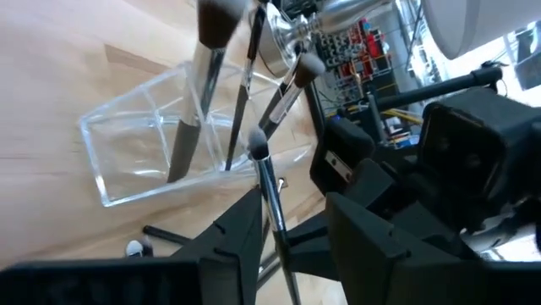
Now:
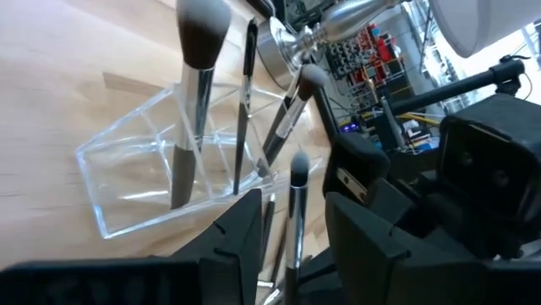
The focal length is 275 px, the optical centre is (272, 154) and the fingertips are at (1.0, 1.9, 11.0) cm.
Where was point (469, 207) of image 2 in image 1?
[443, 186]
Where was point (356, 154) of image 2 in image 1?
[345, 138]
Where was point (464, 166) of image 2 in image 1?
[441, 151]
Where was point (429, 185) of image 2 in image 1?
[410, 166]
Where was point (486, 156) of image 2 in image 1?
[462, 141]
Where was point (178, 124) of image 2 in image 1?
[185, 100]
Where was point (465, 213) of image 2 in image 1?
[439, 192]
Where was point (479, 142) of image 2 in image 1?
[457, 129]
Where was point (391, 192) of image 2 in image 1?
[376, 171]
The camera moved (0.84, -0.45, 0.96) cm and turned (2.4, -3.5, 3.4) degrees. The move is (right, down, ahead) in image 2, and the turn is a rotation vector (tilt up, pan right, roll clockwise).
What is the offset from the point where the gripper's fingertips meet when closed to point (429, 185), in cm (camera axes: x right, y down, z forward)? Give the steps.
Same point in image 1: (410, 166)
Lens distortion: small, but the point shifts too little to triangulate reliably
Depth by eye ≈ 16.2 cm
Right of the camera = (x − centre x) × depth / focal length = (429 − 272) × 16.2 / 275 = 9.2 cm
Down from the camera = (y − centre y) × depth / focal length = (185 − 154) × 16.2 / 275 = 1.8 cm
From the fingertips = (right, down, depth) − fingertips = (9.2, 1.8, 16.2) − (1.0, 1.9, 11.0) = (8.2, -0.1, 5.2) cm
Would the fingertips close on that exact spot? no
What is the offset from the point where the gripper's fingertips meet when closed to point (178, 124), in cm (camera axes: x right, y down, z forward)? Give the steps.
Same point in image 1: (185, 100)
Lens distortion: small
Without the rotation = (185, 100) rotated by (-2.4, 3.5, -3.4) degrees = (201, 117)
Shift in x = 201 − 178 = 23 px
Pixels from centre = 201 − 272 = -71 px
Depth = (focal length × move right − pixels from centre × move ahead) / shift = (275 × 0.84 − (-71) × 0.96) / 23 = (231 − (-68.16)) / 23 = 299.16 / 23 = 13.0 cm
Right of the camera = (x − centre x) × depth / focal length = (178 − 272) × 13.0 / 275 = -4.4 cm
Down from the camera = (y − centre y) × depth / focal length = (124 − 154) × 13.0 / 275 = -1.4 cm
From the fingertips = (right, down, depth) − fingertips = (-4.4, -1.4, 13.0) − (1.0, 1.9, 11.0) = (-5.4, -3.3, 2.0) cm
Would the fingertips close on that exact spot? no
